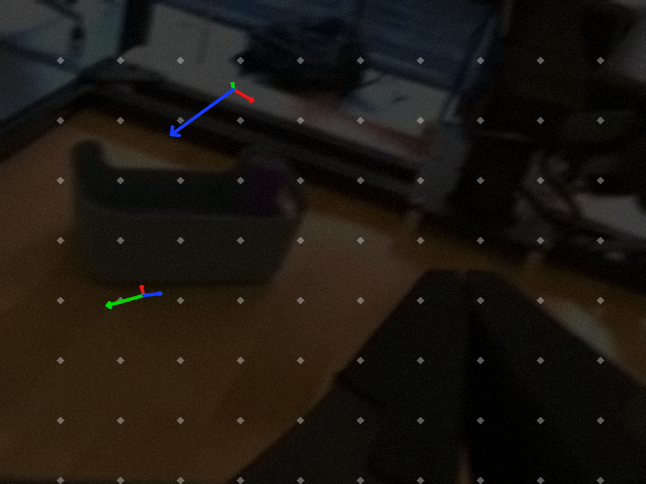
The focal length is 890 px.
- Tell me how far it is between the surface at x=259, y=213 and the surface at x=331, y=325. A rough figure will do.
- ~0.09 m
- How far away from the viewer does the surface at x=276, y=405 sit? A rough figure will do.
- Approximately 0.53 m.
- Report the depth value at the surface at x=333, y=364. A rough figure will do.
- Estimated at 0.58 m.
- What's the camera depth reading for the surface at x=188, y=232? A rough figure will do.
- 0.58 m or so.
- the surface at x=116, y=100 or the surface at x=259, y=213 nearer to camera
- The surface at x=259, y=213 is the nearer one.
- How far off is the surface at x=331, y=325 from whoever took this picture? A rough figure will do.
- 0.61 m, roughly.
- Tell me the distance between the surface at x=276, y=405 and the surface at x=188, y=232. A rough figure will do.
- About 0.13 m, straight-line.
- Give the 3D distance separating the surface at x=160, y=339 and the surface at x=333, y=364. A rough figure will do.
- Approximately 0.11 m.
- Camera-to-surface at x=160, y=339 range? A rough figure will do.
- 0.56 m.
